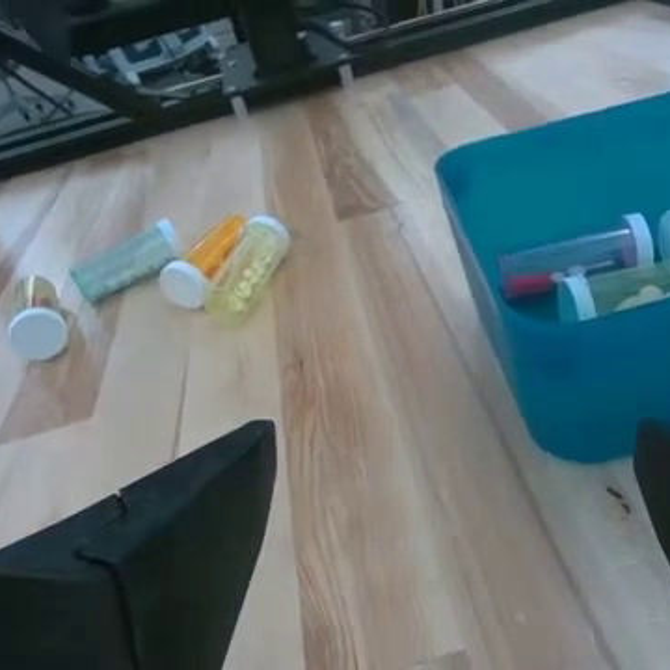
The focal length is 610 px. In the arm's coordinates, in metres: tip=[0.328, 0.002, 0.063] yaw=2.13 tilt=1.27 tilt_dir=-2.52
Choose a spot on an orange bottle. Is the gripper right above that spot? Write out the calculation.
Orange bottle: pixel (185, 278)
Going straight down, the gripper lands at: (495, 650)
Error right in the picture ≈ -0.135 m
Error up in the picture ≈ 0.186 m
Picture right, in the arm's axes = (cos(yaw), sin(yaw)) = (cos(2.13), sin(2.13)) = (-0.531, 0.848)
Picture up, in the arm's axes = (-sin(yaw), cos(yaw)) = (-0.848, -0.531)
Move = error right × picture right + error up × picture up = -0.135 × (-0.531, 0.848) + 0.186 × (-0.848, -0.531) = (-0.086, -0.213) m
New position = tip + move = (0.328, 0.002) + (-0.086, -0.213) = (0.242, -0.211) m
Length of the move = √((-0.086)² + (-0.213)²) = 0.230 m
Lined up (within 0.02 m)? 0.230 ≥ 0.02, so no
